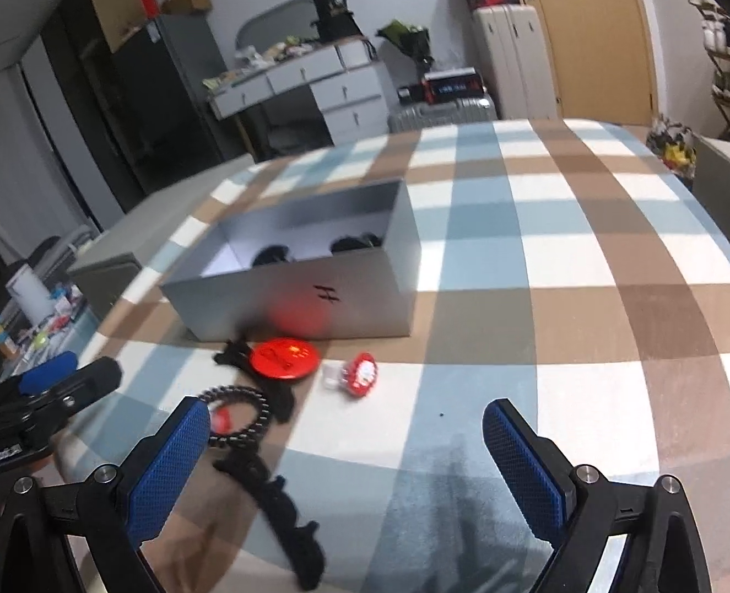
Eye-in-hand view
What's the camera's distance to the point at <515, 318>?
Approx. 18.9 cm
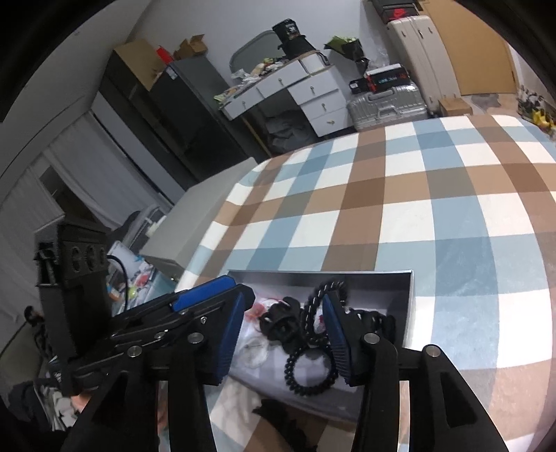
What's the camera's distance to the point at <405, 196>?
Approx. 23.6 cm
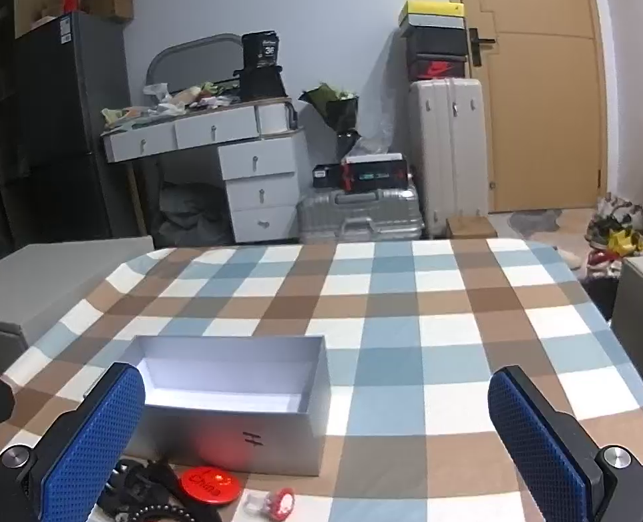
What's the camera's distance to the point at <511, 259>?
Approx. 57.0 cm
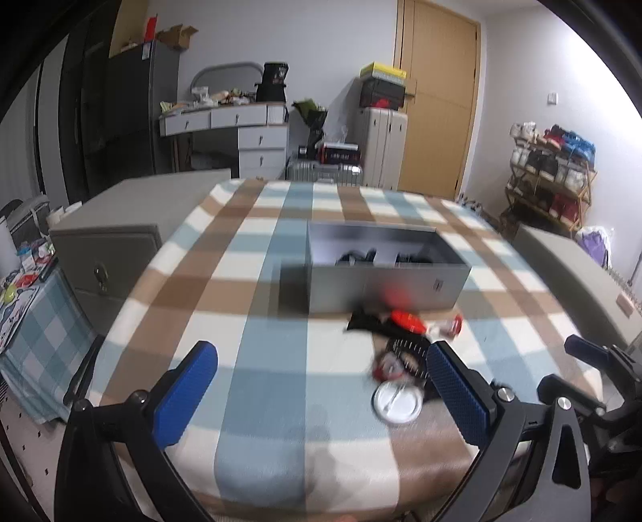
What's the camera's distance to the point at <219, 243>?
Approx. 36.2 cm
